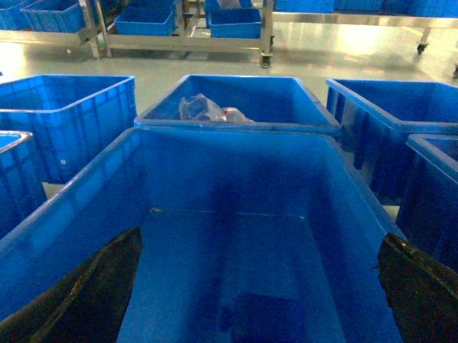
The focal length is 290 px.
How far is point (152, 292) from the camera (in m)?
0.381
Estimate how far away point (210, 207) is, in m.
0.520
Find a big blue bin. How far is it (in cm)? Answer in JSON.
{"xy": [298, 111], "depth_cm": 79.6}
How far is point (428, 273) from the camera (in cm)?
7.7
